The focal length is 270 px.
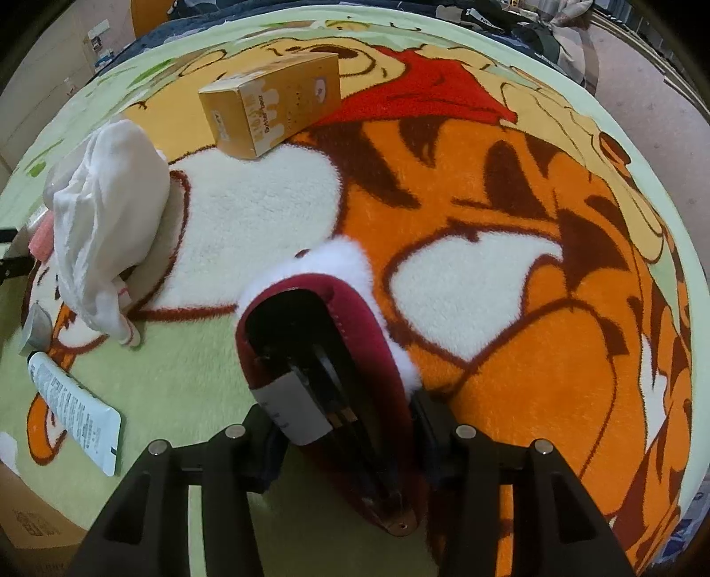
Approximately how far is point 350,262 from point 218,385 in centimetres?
7.5

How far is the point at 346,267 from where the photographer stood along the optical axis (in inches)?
4.47

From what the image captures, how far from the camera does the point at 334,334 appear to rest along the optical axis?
0.238ft

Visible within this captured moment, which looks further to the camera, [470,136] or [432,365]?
[470,136]

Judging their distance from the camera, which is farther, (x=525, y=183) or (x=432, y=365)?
(x=525, y=183)

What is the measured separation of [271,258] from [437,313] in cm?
7.5

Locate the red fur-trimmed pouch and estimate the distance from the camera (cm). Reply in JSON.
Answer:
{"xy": [329, 355], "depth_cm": 7.2}

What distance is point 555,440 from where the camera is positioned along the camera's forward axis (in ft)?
0.31

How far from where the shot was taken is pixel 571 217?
137mm

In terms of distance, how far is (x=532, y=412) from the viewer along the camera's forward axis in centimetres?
9.9

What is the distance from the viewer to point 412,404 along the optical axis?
0.09 m

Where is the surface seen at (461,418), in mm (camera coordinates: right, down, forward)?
(46, 46, 99)

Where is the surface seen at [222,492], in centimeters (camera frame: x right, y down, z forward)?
(-3.1, 4.6, 5.0)

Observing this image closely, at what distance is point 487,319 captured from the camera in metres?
0.11

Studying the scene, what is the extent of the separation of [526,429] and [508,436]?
11mm

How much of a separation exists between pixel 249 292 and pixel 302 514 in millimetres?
95

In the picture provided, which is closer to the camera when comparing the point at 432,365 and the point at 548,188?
the point at 432,365

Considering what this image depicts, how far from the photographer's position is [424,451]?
7.7 cm
